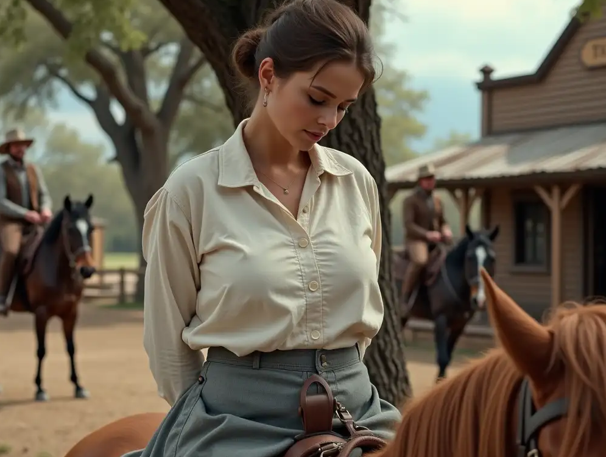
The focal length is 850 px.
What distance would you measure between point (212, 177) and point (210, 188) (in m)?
0.04

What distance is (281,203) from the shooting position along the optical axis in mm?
2061

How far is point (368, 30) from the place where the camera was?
2213 mm

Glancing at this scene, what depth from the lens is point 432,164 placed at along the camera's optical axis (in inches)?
692

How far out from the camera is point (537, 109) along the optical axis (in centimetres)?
1837

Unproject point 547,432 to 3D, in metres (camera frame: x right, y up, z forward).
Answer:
(0.41, -0.34, 1.42)

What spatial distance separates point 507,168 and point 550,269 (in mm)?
2477

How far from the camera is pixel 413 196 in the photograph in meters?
11.2

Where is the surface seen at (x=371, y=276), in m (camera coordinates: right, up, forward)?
(0.17, -0.12, 2.11)

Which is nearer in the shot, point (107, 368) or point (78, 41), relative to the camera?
point (107, 368)

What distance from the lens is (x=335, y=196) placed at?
2152 mm

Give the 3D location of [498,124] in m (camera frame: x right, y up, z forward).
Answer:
(4.42, 2.35, 19.19)

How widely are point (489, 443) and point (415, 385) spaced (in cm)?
873

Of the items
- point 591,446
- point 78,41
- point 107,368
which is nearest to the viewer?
point 591,446

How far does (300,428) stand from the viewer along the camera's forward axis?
2002 millimetres

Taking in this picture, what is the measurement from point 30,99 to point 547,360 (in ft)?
92.1

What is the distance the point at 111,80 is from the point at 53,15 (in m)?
2.80

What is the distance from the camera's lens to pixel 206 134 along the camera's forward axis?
31.0m

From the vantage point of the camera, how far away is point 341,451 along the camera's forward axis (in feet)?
6.15

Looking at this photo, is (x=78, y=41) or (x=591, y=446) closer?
(x=591, y=446)

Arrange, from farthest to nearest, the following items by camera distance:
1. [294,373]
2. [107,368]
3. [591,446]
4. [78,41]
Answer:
[78,41], [107,368], [294,373], [591,446]

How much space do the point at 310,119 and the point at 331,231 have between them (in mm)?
279

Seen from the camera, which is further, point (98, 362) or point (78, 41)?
point (78, 41)
